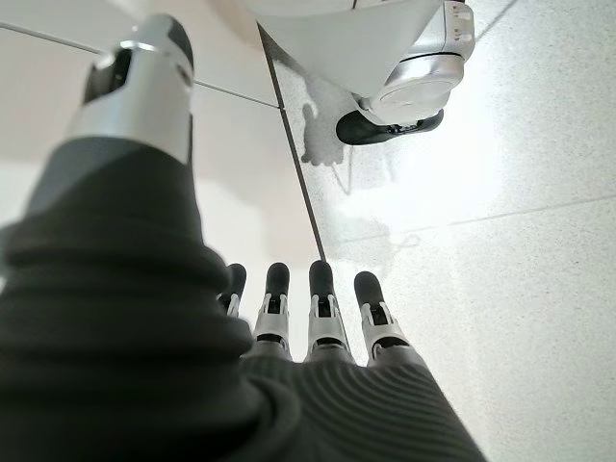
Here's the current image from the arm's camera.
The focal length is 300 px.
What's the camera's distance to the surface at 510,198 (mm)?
about 557mm
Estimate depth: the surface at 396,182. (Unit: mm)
about 612mm
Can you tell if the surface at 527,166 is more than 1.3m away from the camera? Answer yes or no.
no
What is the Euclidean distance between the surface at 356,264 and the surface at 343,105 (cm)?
about 34.2cm
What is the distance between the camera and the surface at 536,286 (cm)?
about 57.7cm
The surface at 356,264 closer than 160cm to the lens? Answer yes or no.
yes
